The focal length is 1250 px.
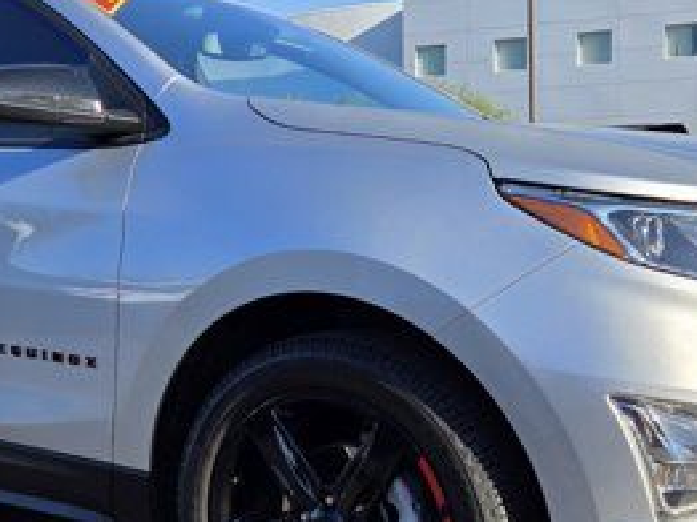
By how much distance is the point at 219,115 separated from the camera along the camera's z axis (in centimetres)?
289

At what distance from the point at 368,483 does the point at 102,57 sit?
50.5 inches

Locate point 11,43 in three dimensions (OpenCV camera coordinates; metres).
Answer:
(-0.92, -0.60, 3.39)

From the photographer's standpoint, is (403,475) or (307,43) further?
(307,43)

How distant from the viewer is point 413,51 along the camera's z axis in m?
49.1

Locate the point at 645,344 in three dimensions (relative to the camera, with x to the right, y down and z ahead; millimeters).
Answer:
(531, 153, 2320)

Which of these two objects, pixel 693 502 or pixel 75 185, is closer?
pixel 693 502

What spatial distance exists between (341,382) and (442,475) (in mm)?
280

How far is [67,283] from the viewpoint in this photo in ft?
9.74

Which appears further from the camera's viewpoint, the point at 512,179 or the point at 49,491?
the point at 49,491

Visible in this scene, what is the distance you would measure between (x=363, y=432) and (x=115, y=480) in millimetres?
665

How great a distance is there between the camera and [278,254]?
2.65 metres

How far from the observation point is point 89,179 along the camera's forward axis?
2997 millimetres

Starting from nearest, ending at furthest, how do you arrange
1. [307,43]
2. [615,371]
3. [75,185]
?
1. [615,371]
2. [75,185]
3. [307,43]

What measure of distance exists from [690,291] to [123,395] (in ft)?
4.26

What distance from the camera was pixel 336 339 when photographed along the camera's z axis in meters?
2.62

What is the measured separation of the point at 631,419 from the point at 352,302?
0.63 metres

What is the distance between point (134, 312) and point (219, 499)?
1.55 feet

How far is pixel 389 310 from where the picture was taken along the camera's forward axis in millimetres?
2521

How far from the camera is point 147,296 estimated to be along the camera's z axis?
2.84 metres

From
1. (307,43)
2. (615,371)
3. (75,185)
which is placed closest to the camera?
(615,371)

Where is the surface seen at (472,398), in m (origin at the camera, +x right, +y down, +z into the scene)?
(0.24, 0.27, 2.51)

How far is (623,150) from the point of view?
2.68 meters
